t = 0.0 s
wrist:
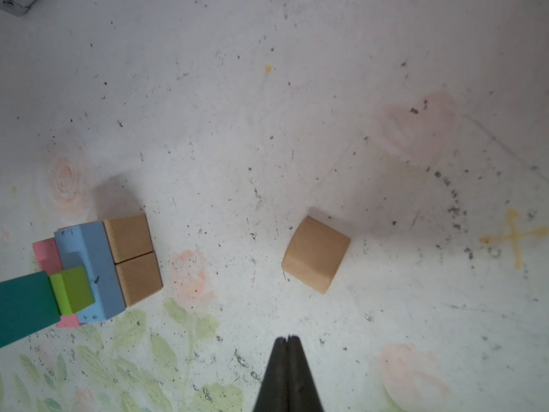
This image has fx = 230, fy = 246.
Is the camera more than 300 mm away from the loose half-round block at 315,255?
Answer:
No.
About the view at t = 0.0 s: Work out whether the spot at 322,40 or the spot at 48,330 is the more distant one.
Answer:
The spot at 48,330.
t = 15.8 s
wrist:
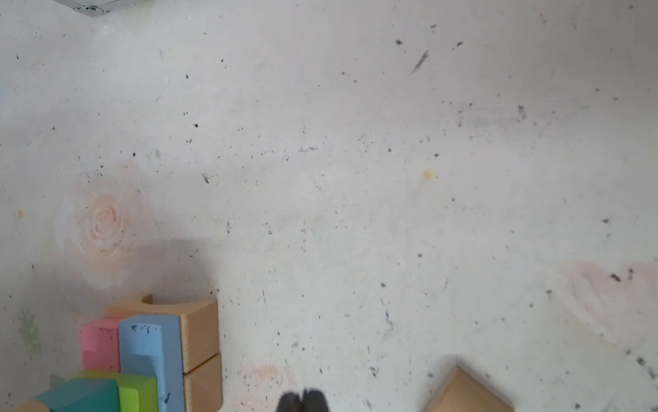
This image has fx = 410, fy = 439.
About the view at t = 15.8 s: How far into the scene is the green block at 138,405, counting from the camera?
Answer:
Around 192 mm.
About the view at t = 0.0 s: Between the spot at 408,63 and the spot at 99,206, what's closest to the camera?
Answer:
The spot at 408,63.
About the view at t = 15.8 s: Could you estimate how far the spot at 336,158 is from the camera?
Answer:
Around 213 mm.
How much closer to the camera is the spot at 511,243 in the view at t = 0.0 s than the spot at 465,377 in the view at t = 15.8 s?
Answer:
94 mm.
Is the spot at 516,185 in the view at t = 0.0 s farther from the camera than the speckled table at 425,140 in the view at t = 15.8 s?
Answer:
No.
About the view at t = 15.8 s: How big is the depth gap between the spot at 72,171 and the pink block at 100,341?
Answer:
Around 64 mm.
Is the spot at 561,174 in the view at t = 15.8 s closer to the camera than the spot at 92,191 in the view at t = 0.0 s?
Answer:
Yes.
